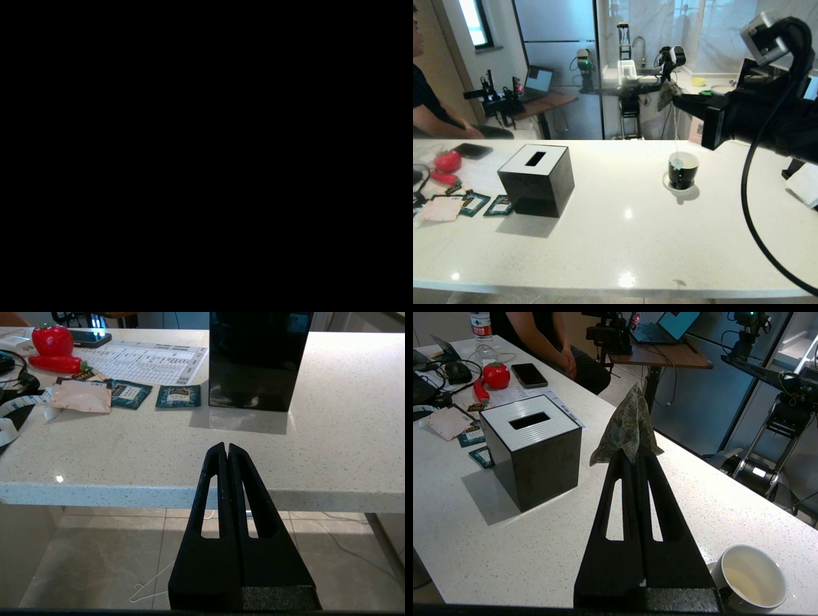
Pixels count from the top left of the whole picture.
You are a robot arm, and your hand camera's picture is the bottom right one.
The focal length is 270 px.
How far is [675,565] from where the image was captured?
72mm

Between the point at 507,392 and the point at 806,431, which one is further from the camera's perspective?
the point at 806,431

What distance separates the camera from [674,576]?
0.228 ft

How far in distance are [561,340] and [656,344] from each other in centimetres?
47.9

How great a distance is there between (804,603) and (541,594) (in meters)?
0.431

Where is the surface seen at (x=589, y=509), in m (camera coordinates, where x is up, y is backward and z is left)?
(-0.092, -0.551, 0.052)

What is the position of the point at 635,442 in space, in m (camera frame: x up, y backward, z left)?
(0.010, -0.119, -0.009)

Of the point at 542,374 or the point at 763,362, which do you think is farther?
the point at 763,362

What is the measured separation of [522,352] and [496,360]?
0.124 m

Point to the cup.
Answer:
[752, 576]

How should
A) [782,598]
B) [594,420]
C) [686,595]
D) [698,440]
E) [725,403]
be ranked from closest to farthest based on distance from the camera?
[686,595] < [782,598] < [594,420] < [725,403] < [698,440]

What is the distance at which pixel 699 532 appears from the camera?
537 millimetres

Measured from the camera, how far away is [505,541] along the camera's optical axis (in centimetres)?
47.7

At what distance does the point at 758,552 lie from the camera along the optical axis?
40.6 cm

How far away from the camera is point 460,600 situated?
0.397 meters

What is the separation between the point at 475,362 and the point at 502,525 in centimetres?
71.4

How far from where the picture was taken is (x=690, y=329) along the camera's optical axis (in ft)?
4.763

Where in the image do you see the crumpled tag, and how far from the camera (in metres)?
(628, 428), 0.122 metres

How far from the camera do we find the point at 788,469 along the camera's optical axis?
1490 millimetres
